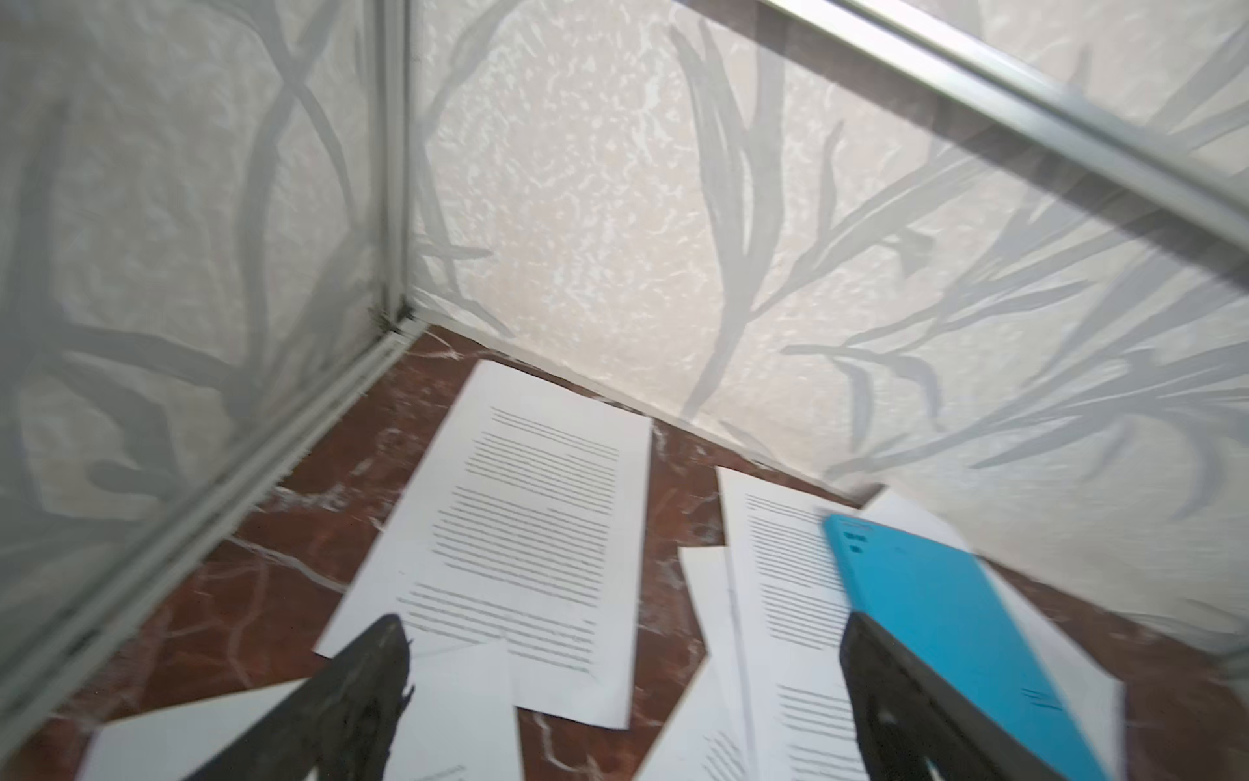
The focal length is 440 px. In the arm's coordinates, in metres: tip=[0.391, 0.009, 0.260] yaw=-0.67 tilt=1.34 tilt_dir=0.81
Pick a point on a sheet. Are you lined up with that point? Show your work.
Sheet: pixel (505, 551)
Where the gripper would land if it went straight down: below the image
Gap right in the image ~ -0.011 m
Gap up in the image ~ 0.156 m
Image right, in the arm's axes = (cos(yaw), sin(yaw)) = (cos(-0.67), sin(-0.67)) = (0.784, -0.621)
Image up, in the arm's axes = (-sin(yaw), cos(yaw)) = (0.621, 0.784)
Move = gap right * image right + gap up * image up = -0.011 * (0.784, -0.621) + 0.156 * (0.621, 0.784) = (0.088, 0.129) m
Target = tip + move = (0.391, 0.009) + (0.088, 0.129) = (0.479, 0.138) m
Length of the move = sqrt(0.088**2 + 0.129**2) = 0.156 m
Lined up (within 0.02 m)? 0.156 >= 0.02, so no
